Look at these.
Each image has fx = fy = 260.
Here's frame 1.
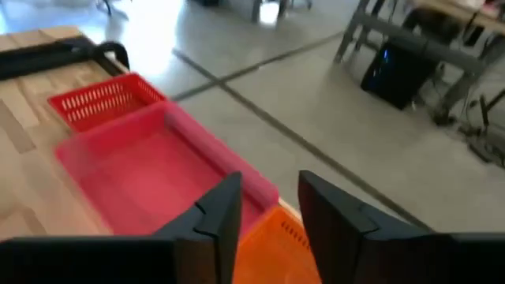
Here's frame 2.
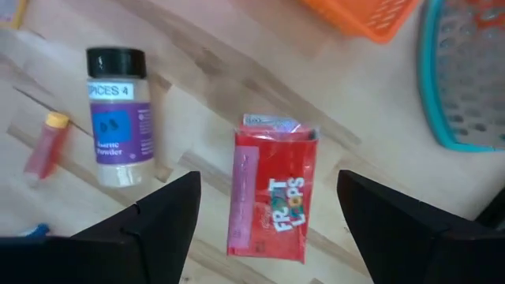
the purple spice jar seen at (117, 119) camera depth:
19.7cm
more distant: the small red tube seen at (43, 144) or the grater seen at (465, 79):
The small red tube
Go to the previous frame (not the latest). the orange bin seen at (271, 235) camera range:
36.0cm
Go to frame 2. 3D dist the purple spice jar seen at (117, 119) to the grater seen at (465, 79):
27.2cm
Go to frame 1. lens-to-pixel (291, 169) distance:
164.2cm
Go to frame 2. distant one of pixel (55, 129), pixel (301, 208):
Pixel (55, 129)
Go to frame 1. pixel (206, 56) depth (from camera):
246.2cm
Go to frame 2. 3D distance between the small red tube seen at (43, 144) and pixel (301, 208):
24.4cm
